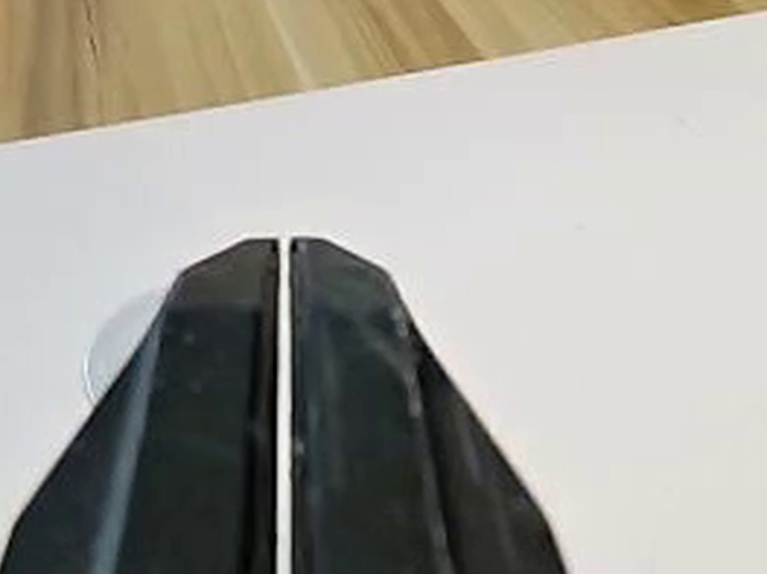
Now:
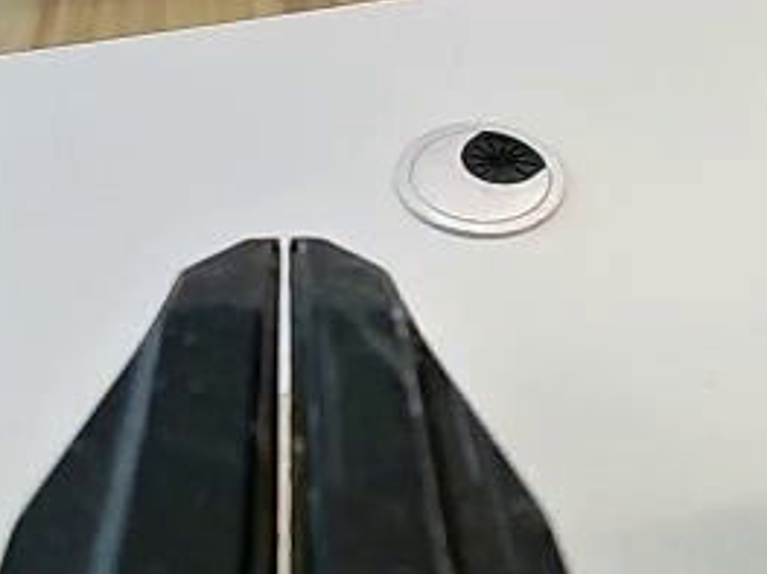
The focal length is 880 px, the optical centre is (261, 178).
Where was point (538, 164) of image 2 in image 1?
hidden
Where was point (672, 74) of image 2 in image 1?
[418, 210]
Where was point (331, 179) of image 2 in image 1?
[23, 359]
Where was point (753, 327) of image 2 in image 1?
hidden
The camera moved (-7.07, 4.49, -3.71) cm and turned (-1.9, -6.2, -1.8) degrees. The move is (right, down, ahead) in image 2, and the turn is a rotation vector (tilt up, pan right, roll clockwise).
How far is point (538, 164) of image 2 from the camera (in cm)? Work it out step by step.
Same point in image 1: hidden, so can't triangulate
Depth by eye: about 31.5 cm
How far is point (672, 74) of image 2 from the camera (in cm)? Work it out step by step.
Same point in image 1: (418, 210)
Lens distortion: small
Corrected for the turn = (418, 210) rotated by (1.9, 6.2, 1.8) degrees = (518, 188)
Parallax in x = 518 - 672 = -154 px
Pixels from centre = 518 - 261 = 257 px
Depth = (focal length * move right - pixels from centre * move ahead) / parallax = (880 * (-7.07) - 257 * (-3.71)) / (-154) = (-6221.6 - (-953.47)) / (-154) = -5268.13 / (-154) = 34.2 cm
